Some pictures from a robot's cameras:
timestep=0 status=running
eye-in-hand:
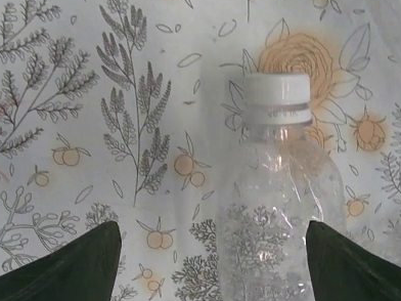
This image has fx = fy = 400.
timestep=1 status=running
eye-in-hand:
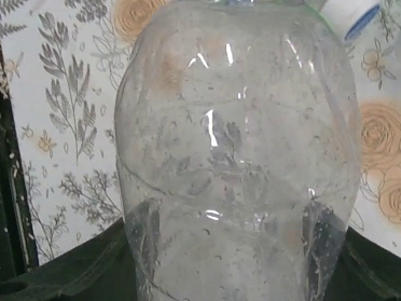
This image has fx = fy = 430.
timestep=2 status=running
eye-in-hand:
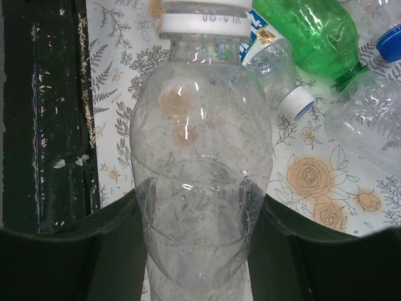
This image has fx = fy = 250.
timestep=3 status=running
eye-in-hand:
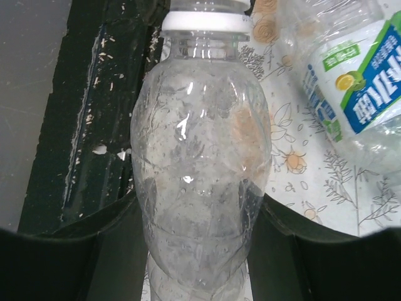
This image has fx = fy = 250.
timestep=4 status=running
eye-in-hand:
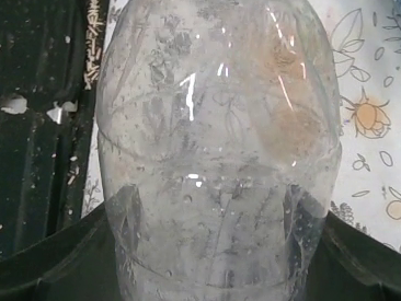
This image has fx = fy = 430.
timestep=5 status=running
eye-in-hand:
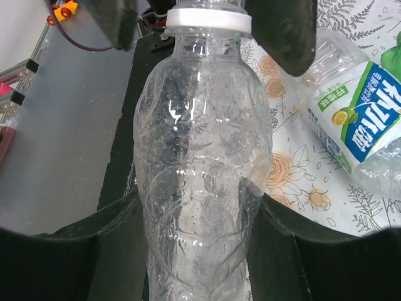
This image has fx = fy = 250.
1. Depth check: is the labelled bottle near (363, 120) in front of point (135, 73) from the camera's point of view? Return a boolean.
true
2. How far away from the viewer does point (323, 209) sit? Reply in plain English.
Point (323, 209) appears at a camera distance of 225 millimetres.
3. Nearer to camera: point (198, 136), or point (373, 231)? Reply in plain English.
Looking at point (198, 136) and point (373, 231), the camera sits closer to point (198, 136).
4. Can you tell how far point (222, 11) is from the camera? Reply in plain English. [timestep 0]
As far as I can tell, point (222, 11) is 203 millimetres from the camera.
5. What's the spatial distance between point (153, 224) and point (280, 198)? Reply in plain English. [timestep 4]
Point (280, 198) lies at a distance from point (153, 224) of about 26 millimetres.
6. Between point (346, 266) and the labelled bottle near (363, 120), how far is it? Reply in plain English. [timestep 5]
The real-world distance between the labelled bottle near (363, 120) and point (346, 266) is approximately 168 millimetres.
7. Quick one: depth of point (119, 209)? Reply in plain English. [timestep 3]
The distance from the camera to point (119, 209) is 96 millimetres.
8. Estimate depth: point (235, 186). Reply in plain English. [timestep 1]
Along the camera's viewing axis, point (235, 186) is 77 millimetres out.
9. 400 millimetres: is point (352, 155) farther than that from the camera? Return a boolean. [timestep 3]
false
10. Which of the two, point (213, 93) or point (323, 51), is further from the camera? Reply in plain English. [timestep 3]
Between point (213, 93) and point (323, 51), the one lying at greater depth is point (323, 51).
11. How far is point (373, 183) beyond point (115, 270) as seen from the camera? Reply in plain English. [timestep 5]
Seen from the camera, point (373, 183) lies further off than point (115, 270) by about 99 millimetres.
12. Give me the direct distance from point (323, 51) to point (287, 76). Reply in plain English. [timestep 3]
The actual distance between point (323, 51) and point (287, 76) is close to 63 millimetres.
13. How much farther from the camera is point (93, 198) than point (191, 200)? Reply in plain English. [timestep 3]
Taking point (191, 200) as the reference, point (93, 198) is farther away by 186 millimetres.
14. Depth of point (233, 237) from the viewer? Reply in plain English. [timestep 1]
Relative to the camera, point (233, 237) sits at a depth of 79 millimetres.
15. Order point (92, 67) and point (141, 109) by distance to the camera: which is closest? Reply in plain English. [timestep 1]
Between point (141, 109) and point (92, 67), the nearer to the camera turns out to be point (141, 109).
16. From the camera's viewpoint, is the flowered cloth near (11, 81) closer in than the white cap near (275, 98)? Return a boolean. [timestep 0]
false
